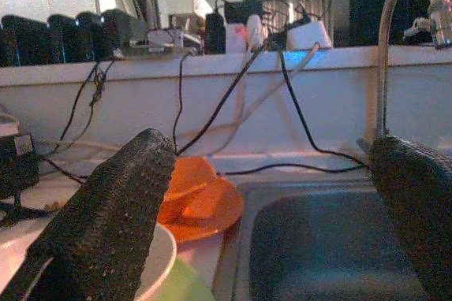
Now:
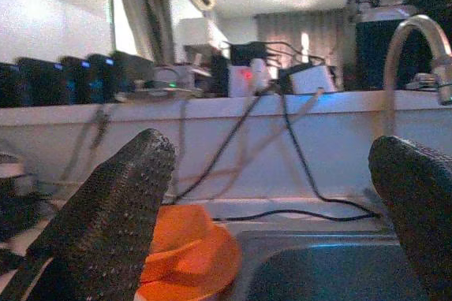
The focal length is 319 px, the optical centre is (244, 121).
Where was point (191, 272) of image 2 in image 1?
[197, 215]
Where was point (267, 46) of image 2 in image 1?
[262, 3]
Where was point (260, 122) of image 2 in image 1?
[257, 78]
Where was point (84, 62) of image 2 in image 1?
[73, 21]
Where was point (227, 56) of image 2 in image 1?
[222, 14]
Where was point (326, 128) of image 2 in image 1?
[322, 83]
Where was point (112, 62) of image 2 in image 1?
[104, 21]
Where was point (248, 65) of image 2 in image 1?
[244, 22]
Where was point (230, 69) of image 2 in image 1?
[226, 27]
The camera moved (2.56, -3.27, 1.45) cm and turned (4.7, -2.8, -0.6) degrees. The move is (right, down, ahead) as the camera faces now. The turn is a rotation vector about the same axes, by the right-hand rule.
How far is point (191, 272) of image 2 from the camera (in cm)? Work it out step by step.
Same point in image 1: (197, 215)
Lens distortion: small
With the camera's turn undone = (197, 215) rotated by (-4.7, 2.8, 0.6) degrees = (211, 243)
Shift in y = 243 − 272 = -29 px
Pixels from centre = 243 − 121 = 122 px
Depth = (focal length × move down − pixels from centre × move ahead) ÷ shift = (319 × (-3.27) − 122 × 1.45) ÷ (-29) = (-1043.13 − 176.9) ÷ (-29) = -1220.03 ÷ (-29) = 42.1 cm
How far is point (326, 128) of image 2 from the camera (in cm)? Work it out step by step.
Same point in image 1: (322, 83)
Lens distortion: small
With the camera's turn undone = (322, 83) rotated by (-4.7, 2.8, 0.6) degrees = (338, 110)
Shift in y = 110 − 128 = -18 px
Pixels from centre = 110 − 121 = -11 px
Depth = (focal length × move down − pixels from centre × move ahead) ÷ shift = (319 × (-3.27) − (-11) × 1.45) ÷ (-18) = (-1043.13 − (-15.95)) ÷ (-18) = -1027.18 ÷ (-18) = 57.1 cm
